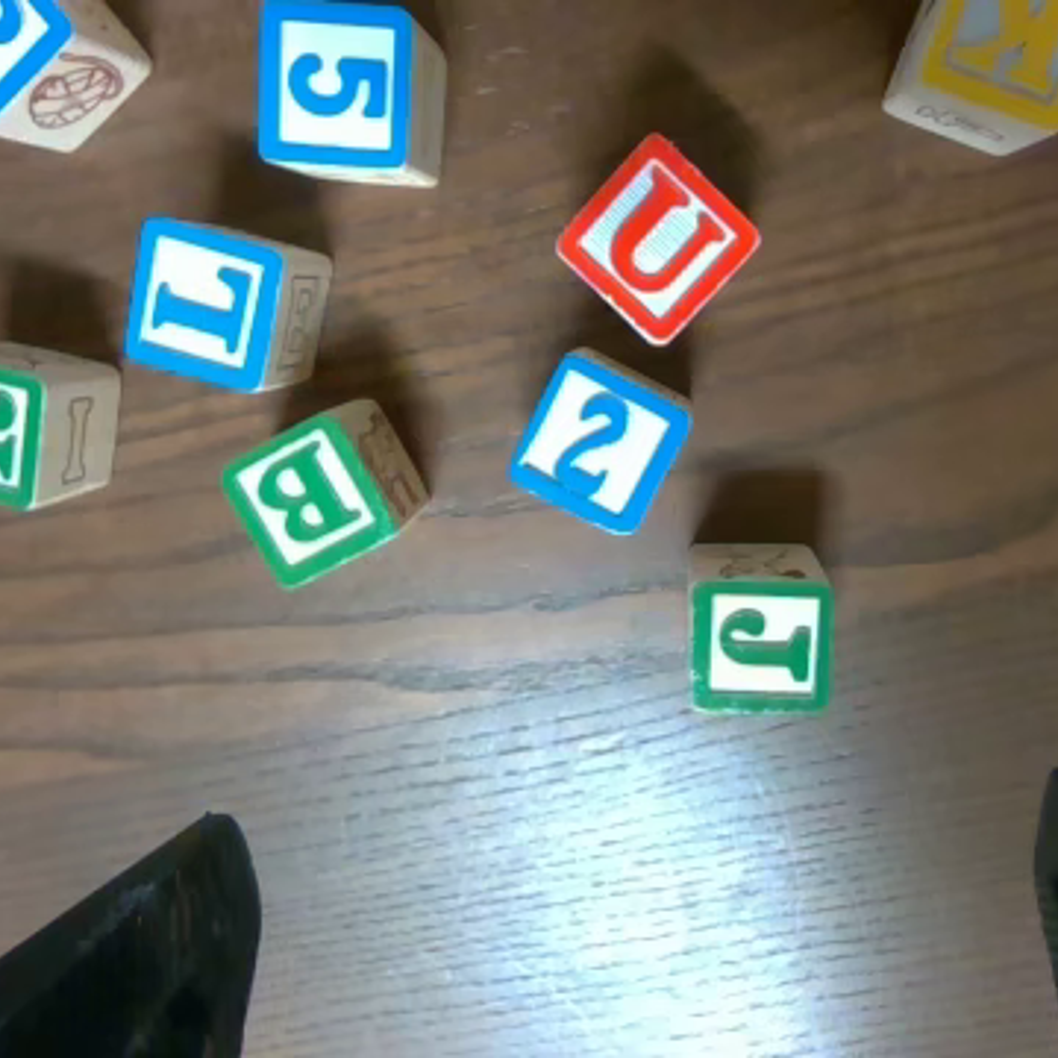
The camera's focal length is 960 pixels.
[request] Can you estimate how wide the cube near (659, 239) actually is?
[reply] 0.030 meters
[request] What's the distance to the cube near (659, 239) from the camera position?
[reply] 0.188 meters
